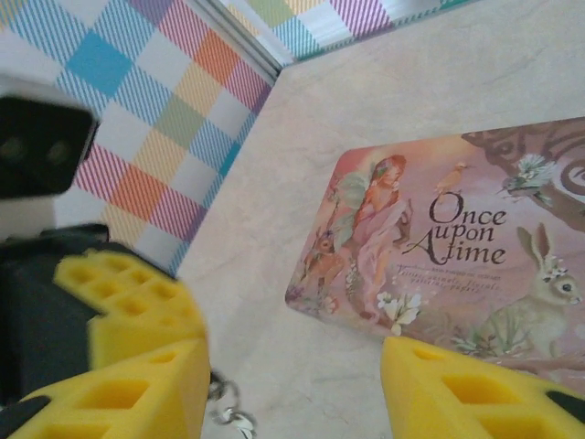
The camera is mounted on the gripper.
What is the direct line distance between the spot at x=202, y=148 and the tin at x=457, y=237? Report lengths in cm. That's roughly 65.4 cm.
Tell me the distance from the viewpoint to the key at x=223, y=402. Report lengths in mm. That's 460 mm.
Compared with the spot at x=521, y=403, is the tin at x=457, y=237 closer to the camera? Nope
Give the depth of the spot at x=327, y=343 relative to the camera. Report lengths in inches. It's about 15.5 in away.
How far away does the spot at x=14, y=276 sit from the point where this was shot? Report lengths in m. 0.124 m or so.
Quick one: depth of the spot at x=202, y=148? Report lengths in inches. It's about 31.7 in away.
